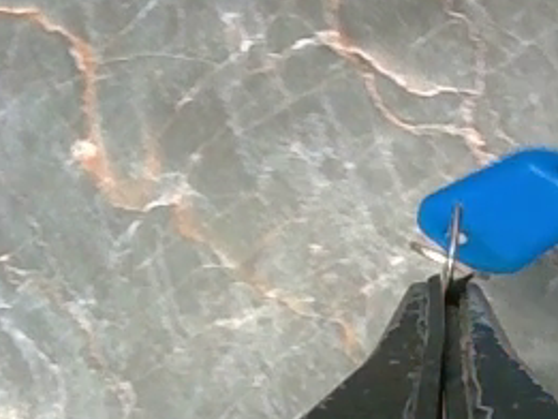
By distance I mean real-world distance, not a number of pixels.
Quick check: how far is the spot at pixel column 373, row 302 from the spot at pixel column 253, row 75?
6.2 centimeters or so.

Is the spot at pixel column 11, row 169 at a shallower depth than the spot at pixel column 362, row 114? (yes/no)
no

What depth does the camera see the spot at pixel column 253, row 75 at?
Roughly 21.9 centimeters.

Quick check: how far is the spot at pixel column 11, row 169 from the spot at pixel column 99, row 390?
They're about 6.0 centimeters apart.

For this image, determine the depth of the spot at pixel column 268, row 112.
Roughly 21.5 centimeters.

